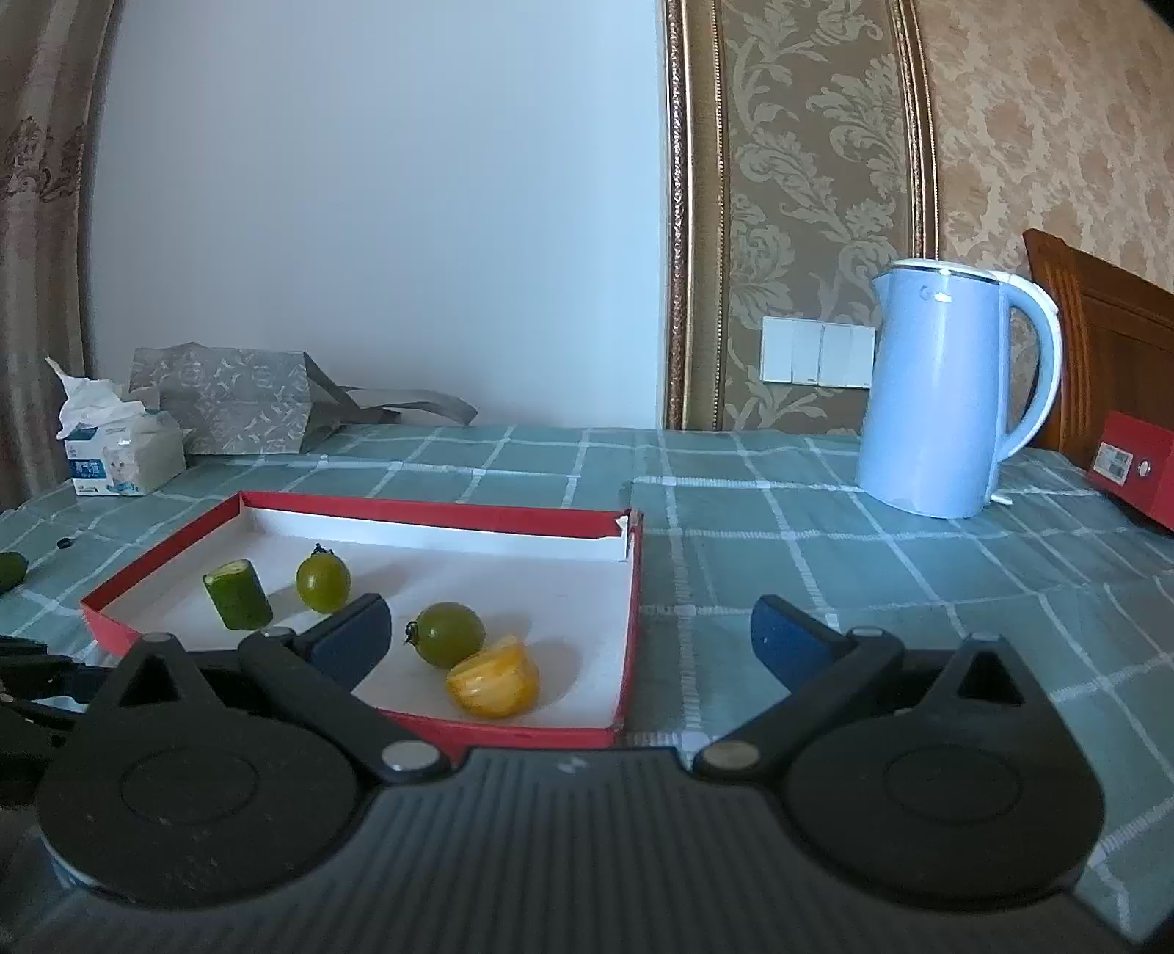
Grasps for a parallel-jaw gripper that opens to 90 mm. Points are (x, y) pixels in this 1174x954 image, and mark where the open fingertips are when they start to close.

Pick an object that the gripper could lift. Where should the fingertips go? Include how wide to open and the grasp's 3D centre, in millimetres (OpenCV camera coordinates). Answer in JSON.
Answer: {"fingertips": [[285, 608], [369, 590]], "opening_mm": 55, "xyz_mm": [-146, 81, 300]}

